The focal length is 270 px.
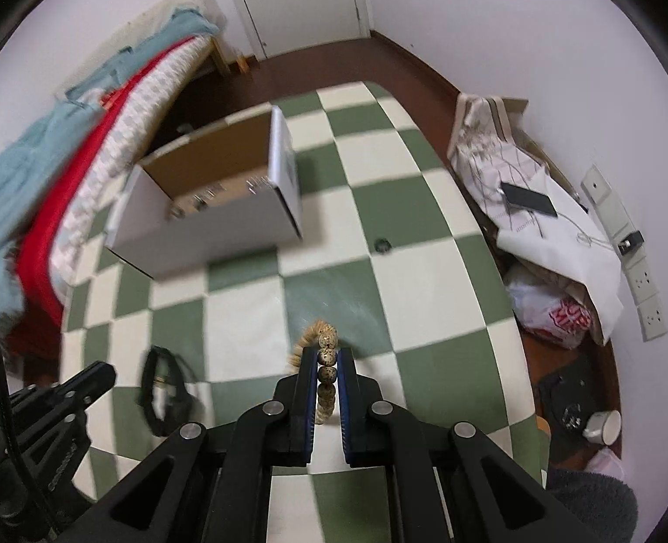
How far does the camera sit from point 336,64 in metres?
1.347

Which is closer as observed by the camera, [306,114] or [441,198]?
[441,198]

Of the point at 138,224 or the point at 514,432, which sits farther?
the point at 138,224

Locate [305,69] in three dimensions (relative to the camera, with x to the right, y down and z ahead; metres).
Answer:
(-0.171, -1.308, 1.373)

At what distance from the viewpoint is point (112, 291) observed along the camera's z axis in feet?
0.851

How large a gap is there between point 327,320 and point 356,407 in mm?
132

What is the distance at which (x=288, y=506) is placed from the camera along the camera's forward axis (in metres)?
0.143

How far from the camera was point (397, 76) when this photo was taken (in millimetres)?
1183

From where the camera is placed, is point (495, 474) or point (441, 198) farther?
point (441, 198)

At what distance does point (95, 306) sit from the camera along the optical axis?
0.255m

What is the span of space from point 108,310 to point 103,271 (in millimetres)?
74

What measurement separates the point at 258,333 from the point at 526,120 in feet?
3.023

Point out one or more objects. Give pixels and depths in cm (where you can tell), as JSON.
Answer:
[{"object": "wooden bead bracelet", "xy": [326, 374]}, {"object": "open white box", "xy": [210, 235], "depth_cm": 20.9}, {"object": "phone", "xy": [528, 199], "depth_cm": 49.2}, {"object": "black bracelet", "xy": [147, 405]}]

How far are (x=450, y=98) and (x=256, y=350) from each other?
1380 millimetres

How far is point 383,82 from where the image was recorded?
1163 mm

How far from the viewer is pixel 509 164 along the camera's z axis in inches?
21.94

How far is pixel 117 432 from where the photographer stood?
17.9 cm

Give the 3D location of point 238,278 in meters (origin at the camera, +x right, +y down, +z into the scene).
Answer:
(-0.086, 0.005, 0.233)
